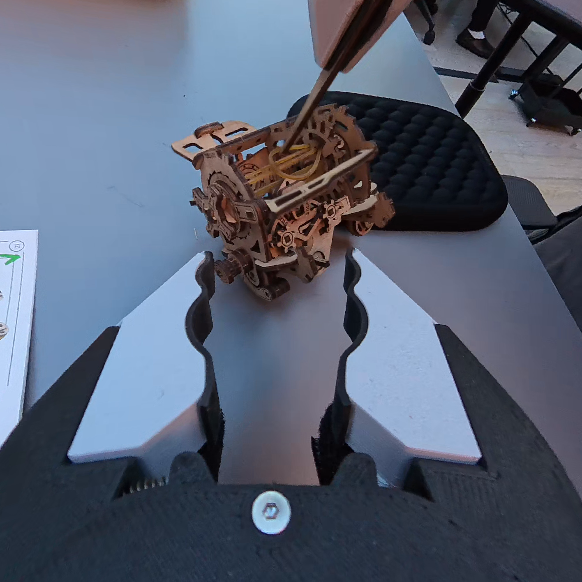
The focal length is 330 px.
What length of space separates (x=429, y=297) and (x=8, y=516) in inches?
8.83

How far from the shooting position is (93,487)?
5.7 cm

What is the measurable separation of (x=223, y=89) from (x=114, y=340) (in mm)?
242

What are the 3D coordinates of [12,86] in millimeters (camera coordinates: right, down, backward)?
(-178, -131, -202)

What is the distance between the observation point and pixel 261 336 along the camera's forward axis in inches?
7.15

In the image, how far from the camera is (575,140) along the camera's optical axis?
1.959 meters

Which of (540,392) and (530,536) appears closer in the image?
(530,536)

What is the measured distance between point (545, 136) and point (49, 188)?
246.5cm

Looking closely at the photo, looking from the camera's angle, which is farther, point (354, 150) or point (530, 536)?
point (354, 150)

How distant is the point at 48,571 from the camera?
0.146 ft

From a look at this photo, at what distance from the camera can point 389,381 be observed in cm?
7.7

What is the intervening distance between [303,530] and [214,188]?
12.7 centimetres

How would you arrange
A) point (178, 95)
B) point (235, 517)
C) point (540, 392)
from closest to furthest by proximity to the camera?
point (235, 517)
point (540, 392)
point (178, 95)

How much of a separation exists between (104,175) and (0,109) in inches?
3.00

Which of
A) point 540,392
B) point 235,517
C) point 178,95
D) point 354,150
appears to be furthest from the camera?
point 178,95

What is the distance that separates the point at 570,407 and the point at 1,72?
42.5 centimetres

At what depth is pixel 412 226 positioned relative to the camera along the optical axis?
243mm

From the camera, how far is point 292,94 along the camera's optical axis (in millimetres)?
277

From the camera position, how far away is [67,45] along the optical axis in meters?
0.229

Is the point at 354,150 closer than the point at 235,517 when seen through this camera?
No

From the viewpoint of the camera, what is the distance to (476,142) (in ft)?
0.952

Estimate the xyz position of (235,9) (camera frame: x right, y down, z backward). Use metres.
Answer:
(-0.053, -0.270, -0.308)

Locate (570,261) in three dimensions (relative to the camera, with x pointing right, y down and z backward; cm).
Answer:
(24.8, -2.7, -30.2)
